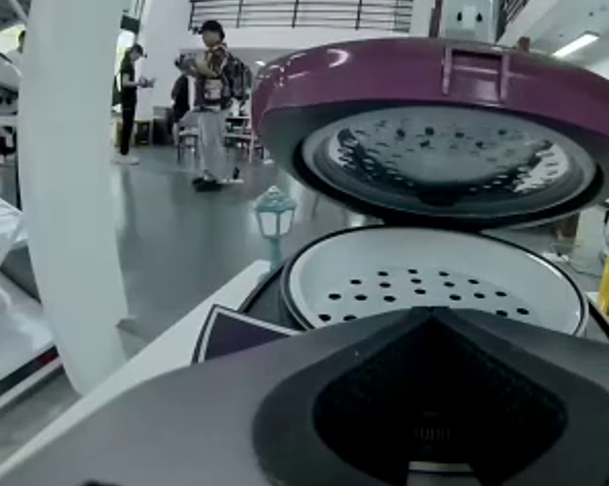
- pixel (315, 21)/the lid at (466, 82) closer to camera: The lid at (466, 82)
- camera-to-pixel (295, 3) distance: 561 cm
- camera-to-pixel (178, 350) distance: 49 cm
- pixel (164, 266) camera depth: 200 cm
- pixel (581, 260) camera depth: 168 cm
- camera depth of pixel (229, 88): 296 cm
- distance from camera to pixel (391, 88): 12 cm
